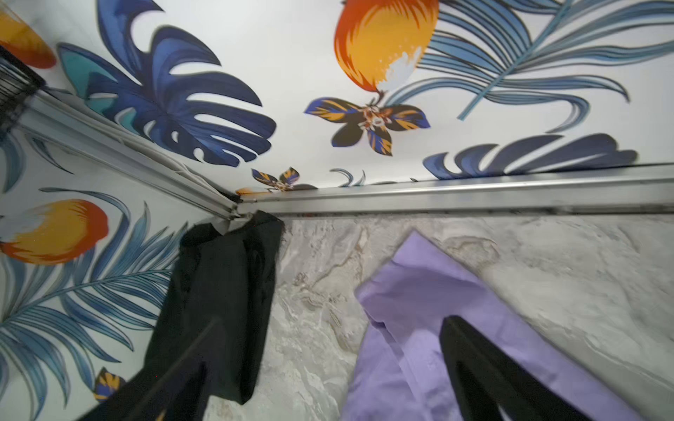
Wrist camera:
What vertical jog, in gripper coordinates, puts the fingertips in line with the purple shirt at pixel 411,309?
14.0 centimetres down.
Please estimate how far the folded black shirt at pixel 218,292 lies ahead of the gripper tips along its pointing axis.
19.0 centimetres.
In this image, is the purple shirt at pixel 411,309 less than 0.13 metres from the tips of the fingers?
No.
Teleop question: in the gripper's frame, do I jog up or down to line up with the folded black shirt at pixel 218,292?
Down.
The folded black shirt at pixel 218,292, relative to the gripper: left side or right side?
Left.
